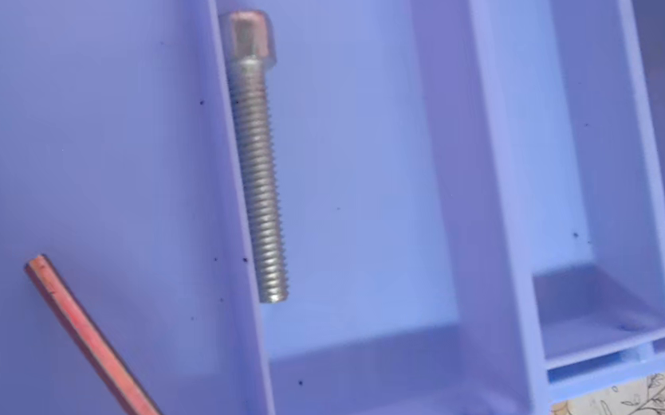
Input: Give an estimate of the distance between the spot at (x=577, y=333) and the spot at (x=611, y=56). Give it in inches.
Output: 3.4
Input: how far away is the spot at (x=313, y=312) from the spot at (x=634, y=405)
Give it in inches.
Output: 10.2
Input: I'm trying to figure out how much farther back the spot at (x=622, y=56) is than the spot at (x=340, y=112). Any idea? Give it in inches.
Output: 2.3
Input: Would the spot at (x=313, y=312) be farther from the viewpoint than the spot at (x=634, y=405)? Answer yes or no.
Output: No
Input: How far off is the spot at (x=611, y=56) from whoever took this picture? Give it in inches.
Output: 7.7
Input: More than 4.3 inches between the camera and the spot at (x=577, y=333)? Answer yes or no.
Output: Yes
